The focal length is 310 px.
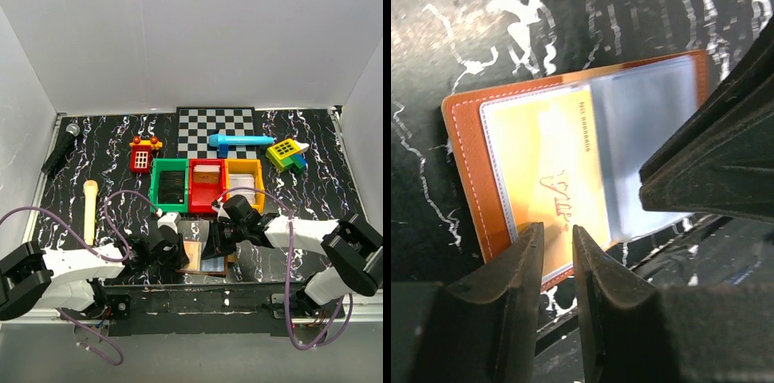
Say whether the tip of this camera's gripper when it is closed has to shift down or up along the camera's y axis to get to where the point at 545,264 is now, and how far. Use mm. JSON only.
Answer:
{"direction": "down", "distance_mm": 19}

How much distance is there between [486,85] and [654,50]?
4.06 inches

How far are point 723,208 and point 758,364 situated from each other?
4.51 inches

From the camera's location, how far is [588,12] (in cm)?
15.8

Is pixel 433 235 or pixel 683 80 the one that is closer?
pixel 433 235

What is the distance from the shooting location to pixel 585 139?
16.0 cm

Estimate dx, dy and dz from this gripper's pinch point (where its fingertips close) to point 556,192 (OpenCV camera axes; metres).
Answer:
(-0.001, -0.019, 0.010)

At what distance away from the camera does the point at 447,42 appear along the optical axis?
0.415ft

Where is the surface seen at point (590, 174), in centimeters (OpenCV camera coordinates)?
(0.4, -0.9, 16.7)

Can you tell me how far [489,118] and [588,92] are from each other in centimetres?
5.2

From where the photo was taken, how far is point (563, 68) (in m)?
0.157

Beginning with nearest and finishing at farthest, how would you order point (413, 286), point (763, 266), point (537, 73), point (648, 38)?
point (413, 286), point (537, 73), point (648, 38), point (763, 266)

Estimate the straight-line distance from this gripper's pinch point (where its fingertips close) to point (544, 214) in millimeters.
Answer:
14

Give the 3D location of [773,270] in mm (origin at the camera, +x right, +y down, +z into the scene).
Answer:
(196, 82, 331)

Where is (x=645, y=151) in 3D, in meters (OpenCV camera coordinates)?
(0.036, -0.023, 0.182)

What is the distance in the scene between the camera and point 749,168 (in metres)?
0.122

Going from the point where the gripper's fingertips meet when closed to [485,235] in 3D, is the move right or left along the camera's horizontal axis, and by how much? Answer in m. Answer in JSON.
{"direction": "left", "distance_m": 0.033}

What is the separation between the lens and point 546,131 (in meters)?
0.148

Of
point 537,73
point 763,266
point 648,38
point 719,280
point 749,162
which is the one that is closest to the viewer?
point 749,162

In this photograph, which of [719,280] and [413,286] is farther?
[719,280]

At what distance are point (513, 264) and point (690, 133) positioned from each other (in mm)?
95

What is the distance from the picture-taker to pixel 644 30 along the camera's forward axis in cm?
17.9

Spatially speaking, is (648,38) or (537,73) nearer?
(537,73)

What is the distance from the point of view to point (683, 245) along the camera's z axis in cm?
24.6

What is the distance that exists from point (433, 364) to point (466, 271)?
4.95 inches

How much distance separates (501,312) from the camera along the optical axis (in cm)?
5.9
